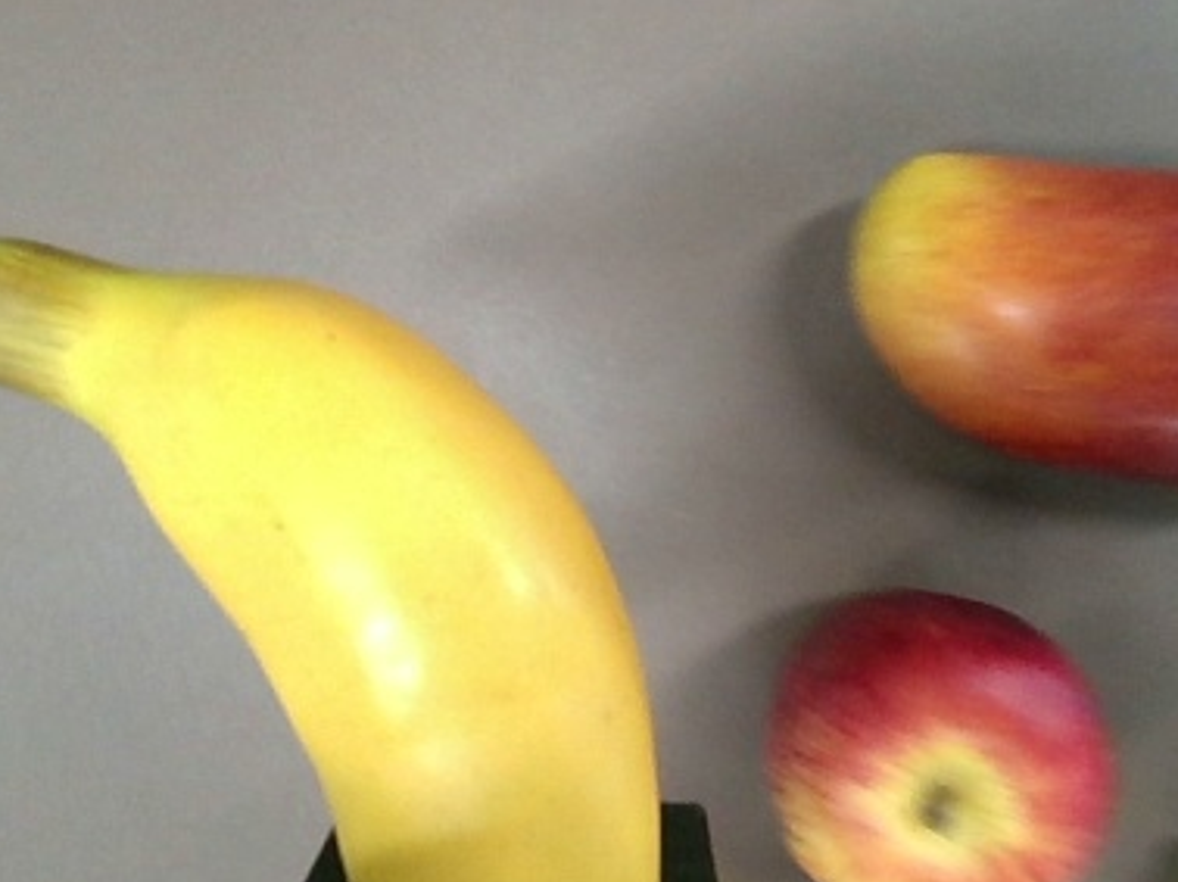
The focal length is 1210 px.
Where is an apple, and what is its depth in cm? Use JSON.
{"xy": [942, 777], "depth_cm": 23.6}
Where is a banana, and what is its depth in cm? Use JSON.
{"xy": [409, 568], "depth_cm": 12.1}
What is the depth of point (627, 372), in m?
0.298
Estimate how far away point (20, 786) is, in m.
0.334
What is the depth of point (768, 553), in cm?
30.0
